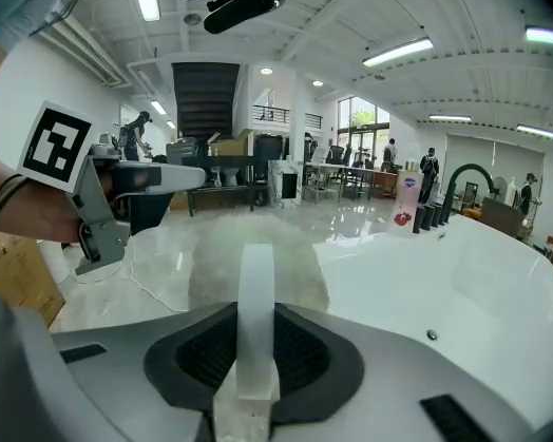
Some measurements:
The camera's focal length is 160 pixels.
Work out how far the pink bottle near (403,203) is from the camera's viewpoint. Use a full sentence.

The camera is separated from the pink bottle near (403,203) by 0.40 m.

